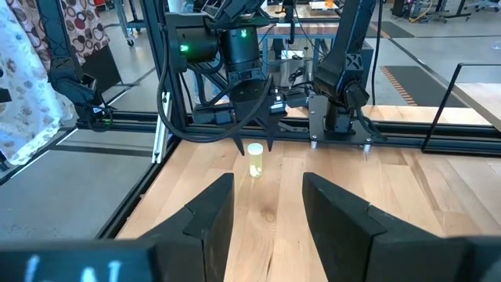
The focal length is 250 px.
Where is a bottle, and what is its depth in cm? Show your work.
Position in the image: (255, 160)
Endpoints: (255, 142), (255, 177)
Size in the image = 177 - 142 = 35 px
True size ≈ 6.4 cm
Distance from the camera = focal length × true size / size in the image = 250 × 6.4 / 35 = 45.7 cm
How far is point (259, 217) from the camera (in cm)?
39.4
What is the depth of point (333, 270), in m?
0.085
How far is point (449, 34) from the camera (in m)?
3.994
